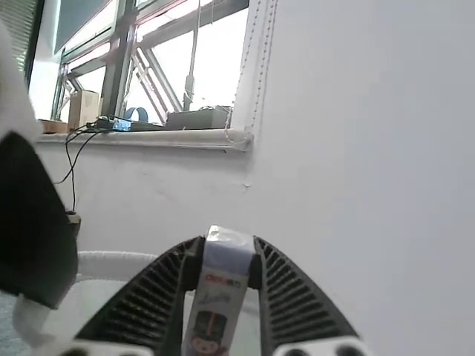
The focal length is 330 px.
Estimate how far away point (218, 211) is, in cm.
57.7
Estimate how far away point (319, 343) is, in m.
0.076
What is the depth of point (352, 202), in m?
0.401
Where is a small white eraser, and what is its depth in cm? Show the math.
Pixel: (220, 297)
Opposite edges: (196, 290), (243, 300)
Span in the image = √((243 − 196)² + (300 − 290)²) = 48 px
Real span ≈ 1.7 cm
Distance = focal length × real span / span in the image = 330 × 1.7 / 48 = 11.7 cm
